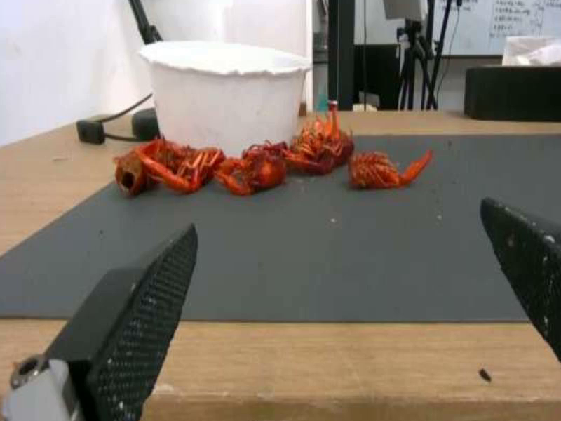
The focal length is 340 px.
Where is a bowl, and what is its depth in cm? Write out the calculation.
Position in the image: (230, 97)
Edge pixels: (152, 87), (298, 109)
Span in pixels = sqrt((298 - 152)^2 + (109 - 87)^2) = 148 px
True span: about 17.8 cm
Distance from the camera = focal length * true span / span in pixels = 340 * 17.8 / 148 = 40.9 cm
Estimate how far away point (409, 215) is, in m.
0.301
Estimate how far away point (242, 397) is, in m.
0.150
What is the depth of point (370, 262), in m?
0.238
